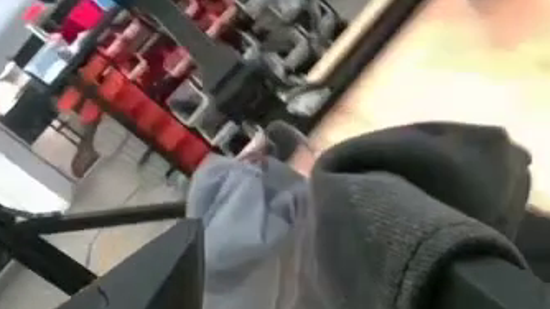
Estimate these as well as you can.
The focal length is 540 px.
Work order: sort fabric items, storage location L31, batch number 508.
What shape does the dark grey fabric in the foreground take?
It is bunched into a rounded, folded heap.

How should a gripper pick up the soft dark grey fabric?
Pinch a raised fold and lift gently.

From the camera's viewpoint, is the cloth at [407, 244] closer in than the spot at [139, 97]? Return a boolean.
True

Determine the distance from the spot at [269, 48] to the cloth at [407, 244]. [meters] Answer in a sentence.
As the crow flies, the spot at [269, 48] to the cloth at [407, 244] is 2.42 meters.

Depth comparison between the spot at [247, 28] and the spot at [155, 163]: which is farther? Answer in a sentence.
Ranking the spot at [247, 28] and the spot at [155, 163] by depth, the farther comes out as the spot at [155, 163].

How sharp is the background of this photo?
Blurry, with little fine detail.

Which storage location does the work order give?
L31

